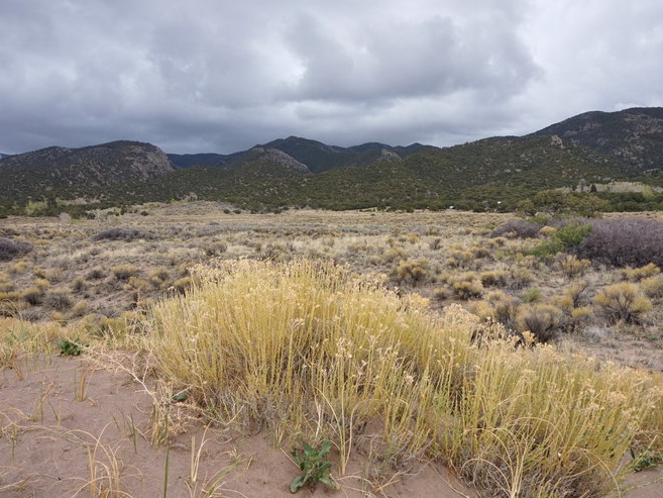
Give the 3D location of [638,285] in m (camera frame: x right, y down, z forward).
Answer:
(7.87, 0.93, 9.31)

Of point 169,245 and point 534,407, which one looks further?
point 169,245

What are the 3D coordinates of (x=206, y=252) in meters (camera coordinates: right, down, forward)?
(-5.77, 0.15, 17.60)

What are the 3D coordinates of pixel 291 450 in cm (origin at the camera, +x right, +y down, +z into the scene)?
(-25, 125, 232)

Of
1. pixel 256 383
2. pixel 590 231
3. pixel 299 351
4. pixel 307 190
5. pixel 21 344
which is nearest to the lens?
pixel 256 383

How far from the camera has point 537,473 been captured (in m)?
2.21

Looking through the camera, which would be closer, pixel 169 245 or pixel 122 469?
pixel 122 469

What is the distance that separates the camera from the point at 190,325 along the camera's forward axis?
9.71ft

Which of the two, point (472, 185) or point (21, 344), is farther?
point (472, 185)

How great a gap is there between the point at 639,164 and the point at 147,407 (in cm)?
10024

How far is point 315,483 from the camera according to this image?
2.10 meters

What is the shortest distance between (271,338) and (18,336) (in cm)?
348

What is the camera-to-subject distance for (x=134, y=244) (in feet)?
65.7

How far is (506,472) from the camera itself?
2325mm

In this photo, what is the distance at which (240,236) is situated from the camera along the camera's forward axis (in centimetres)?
2356

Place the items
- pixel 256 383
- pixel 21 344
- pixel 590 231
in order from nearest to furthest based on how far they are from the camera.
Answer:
pixel 256 383
pixel 21 344
pixel 590 231

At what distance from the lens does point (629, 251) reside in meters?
11.8

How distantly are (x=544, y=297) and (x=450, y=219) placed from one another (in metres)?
25.7

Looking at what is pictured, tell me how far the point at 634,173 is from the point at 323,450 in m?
83.1

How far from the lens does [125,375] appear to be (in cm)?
328

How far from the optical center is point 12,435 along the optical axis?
2262mm

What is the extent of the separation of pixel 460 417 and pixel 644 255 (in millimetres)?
12504

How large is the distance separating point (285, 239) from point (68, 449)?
20.8 metres
